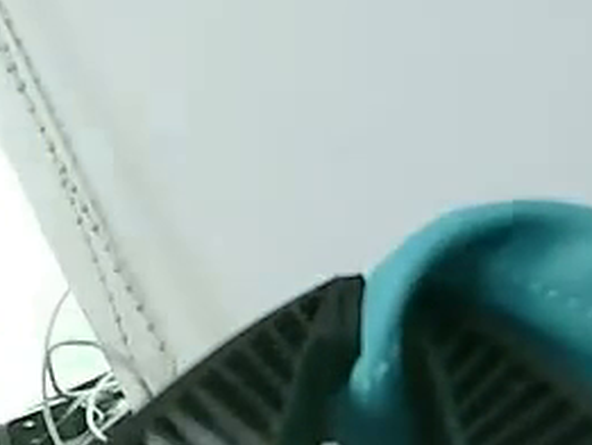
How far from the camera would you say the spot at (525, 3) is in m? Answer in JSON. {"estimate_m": 0.506}
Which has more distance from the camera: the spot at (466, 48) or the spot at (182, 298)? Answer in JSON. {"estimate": "spot at (182, 298)"}
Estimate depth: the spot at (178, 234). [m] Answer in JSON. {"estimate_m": 0.607}
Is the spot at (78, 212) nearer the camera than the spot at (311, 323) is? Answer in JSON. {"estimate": false}
